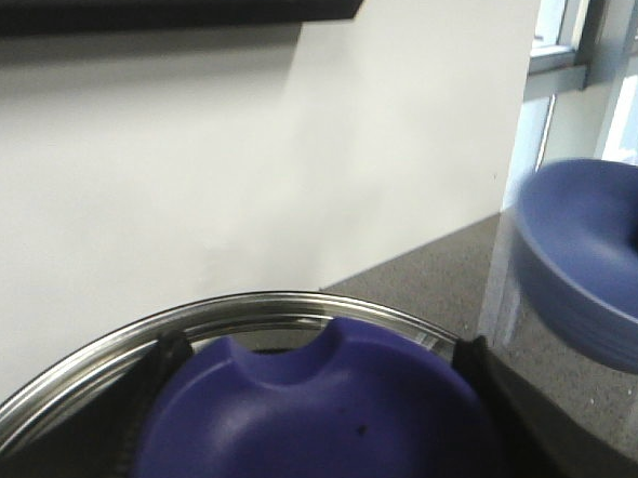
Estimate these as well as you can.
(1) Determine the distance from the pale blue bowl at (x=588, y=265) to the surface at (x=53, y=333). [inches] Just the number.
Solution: 15.4
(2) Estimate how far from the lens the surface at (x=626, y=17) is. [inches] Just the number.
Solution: 54.0
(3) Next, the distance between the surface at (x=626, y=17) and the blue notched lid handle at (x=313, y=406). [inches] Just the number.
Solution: 64.0
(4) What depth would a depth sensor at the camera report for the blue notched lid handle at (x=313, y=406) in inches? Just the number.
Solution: 3.6
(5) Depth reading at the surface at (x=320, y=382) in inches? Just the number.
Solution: 3.7
